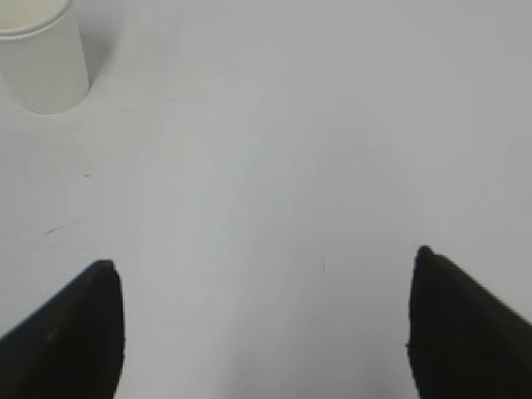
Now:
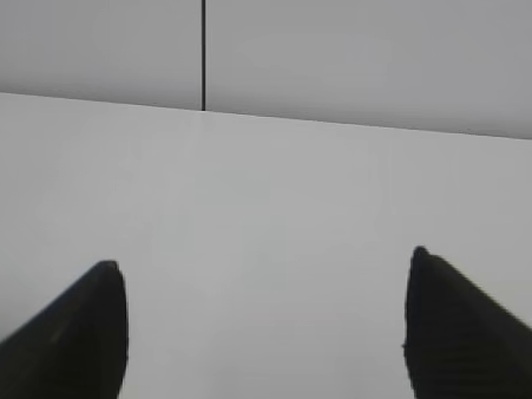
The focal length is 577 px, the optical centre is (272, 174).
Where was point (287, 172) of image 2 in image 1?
out of view
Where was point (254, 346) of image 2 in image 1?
[276, 36]
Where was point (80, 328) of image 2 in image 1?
on the gripper
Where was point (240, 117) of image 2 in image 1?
out of view
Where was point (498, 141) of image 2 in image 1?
out of view
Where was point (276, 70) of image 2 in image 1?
out of view
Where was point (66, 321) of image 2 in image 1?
on the gripper
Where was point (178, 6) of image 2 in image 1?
out of view
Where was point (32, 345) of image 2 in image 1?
on the gripper
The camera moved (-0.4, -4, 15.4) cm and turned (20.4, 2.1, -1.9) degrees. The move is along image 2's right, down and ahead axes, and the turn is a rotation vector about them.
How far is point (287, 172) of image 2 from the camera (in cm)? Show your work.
Same point in image 1: out of view, so can't triangulate
Depth by eye ≈ 48.7 cm
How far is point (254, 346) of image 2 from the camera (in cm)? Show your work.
Same point in image 1: (276, 36)
Lens distortion: small
Without the rotation = (276, 36) rotated by (-20.4, -2.1, 1.9) degrees = (256, 244)
Parallax in y = 244 − 346 = -102 px
Pixels from centre = 244 − 174 = 70 px
Depth = (focal length × move down − pixels from centre × move ahead) ÷ parallax = (577 × (-4) − 70 × 15.4) ÷ (-102) = (-2308 − 1078) ÷ (-102) = -3386 ÷ (-102) = 33.2 cm
